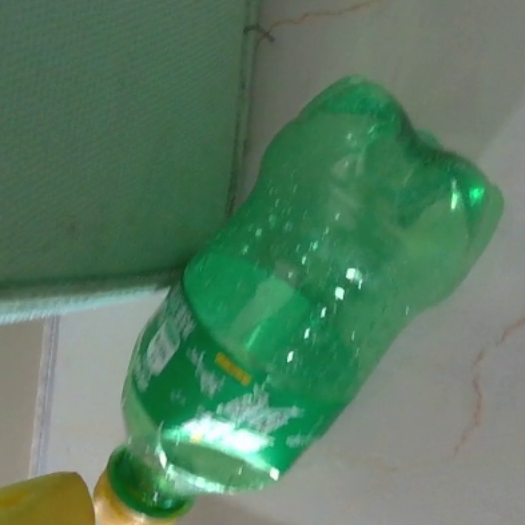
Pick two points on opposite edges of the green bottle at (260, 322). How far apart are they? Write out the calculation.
Physical size ≈ 5.7 cm
Opposite edges: (190, 262), (350, 400)
Size in pixels = sqrt((350 - 190)^2 + (400 - 262)^2) = 211 px
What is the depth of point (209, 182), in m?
0.164
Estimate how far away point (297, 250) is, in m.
0.128
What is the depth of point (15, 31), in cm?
9.9
